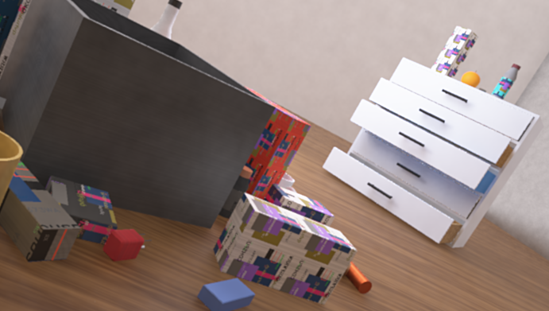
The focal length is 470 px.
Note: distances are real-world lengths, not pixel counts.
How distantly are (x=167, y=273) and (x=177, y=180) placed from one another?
0.533 feet

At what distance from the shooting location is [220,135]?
0.677 meters

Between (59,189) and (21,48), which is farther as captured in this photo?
(21,48)

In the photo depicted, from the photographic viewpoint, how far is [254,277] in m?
0.641

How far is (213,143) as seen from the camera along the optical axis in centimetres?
67.6

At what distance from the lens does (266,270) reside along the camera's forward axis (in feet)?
2.109

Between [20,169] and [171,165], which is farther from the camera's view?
[171,165]

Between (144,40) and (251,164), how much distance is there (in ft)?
1.116

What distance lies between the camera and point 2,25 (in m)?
0.746

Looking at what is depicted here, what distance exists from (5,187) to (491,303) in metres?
1.236

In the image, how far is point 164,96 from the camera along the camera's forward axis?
0.606m

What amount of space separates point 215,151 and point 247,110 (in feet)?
0.251

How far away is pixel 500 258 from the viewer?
217.8 centimetres

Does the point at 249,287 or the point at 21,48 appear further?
the point at 21,48

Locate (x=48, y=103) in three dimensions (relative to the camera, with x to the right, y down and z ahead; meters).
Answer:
(-0.265, -0.061, 0.534)

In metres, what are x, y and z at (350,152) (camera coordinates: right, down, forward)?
(0.332, -0.014, 2.057)

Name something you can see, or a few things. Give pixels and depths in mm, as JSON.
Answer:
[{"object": "block", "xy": [226, 296], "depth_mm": 531}, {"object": "plug", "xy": [124, 244], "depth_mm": 505}, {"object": "box", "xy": [85, 208], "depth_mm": 529}]

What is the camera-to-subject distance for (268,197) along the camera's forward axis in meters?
0.910
